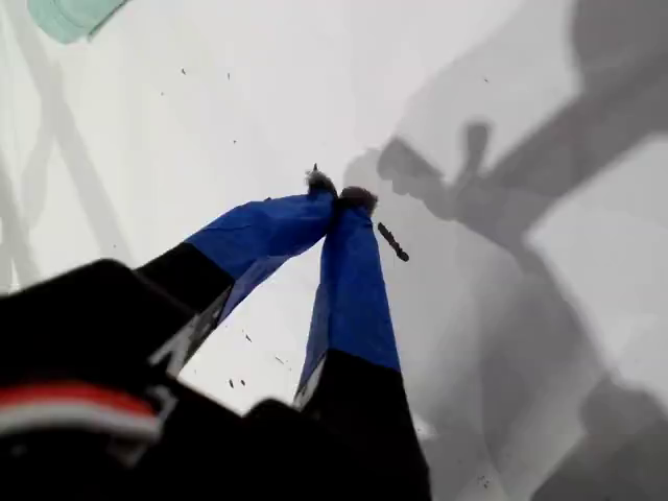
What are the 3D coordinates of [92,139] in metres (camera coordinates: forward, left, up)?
(0.324, 0.150, 0.070)

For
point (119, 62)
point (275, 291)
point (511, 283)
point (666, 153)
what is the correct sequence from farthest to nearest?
1. point (119, 62)
2. point (275, 291)
3. point (511, 283)
4. point (666, 153)

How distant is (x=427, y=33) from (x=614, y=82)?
0.061 meters

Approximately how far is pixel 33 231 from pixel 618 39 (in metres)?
0.412

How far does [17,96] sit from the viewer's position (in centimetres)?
38.7

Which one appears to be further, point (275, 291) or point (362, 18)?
point (275, 291)

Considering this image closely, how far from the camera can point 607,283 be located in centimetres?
14.7

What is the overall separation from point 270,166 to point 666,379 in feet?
0.535

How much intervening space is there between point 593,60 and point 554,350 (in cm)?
8.5

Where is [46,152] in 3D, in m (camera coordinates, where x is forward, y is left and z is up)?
(0.370, 0.203, 0.070)

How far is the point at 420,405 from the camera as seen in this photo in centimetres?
19.4

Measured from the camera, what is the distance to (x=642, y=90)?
135 mm

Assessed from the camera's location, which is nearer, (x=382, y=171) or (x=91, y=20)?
(x=382, y=171)

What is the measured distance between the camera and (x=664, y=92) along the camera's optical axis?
132 mm

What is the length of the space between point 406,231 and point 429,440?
0.080 meters

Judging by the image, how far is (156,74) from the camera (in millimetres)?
270

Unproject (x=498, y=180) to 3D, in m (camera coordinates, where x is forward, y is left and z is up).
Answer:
(0.163, -0.053, 0.022)

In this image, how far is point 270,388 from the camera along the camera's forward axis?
250mm

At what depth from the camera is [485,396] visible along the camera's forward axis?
0.579 feet

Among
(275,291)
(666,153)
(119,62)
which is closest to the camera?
(666,153)

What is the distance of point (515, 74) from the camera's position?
155 millimetres

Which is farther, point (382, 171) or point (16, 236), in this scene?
point (16, 236)
